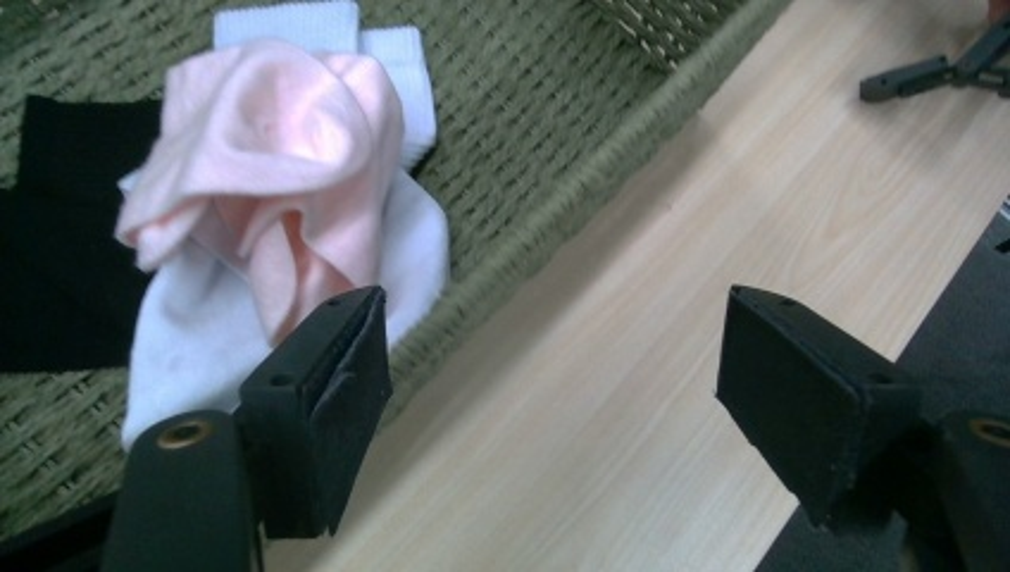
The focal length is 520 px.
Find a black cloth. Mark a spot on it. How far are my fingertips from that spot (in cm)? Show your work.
Where the fingertips would meet: at (549, 320), depth ≈ 11.4 cm
Black cloth: at (72, 280), depth ≈ 20.6 cm
Ahead = object depth − fingertip depth = 20.6 − 11.4 = 9.2 cm
Right of the fingertips ≈ -18.4 cm
Down from the fingertips ≈ -1.0 cm
Straight-line distance = √(ahead² + right² + down²) = √(9.2² + (-18.4)² + (-1.0)²) = 20.6 cm
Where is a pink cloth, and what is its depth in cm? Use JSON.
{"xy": [267, 172], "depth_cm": 15.9}
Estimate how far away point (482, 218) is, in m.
0.26
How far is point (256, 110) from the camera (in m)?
0.17
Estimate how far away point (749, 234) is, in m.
0.29
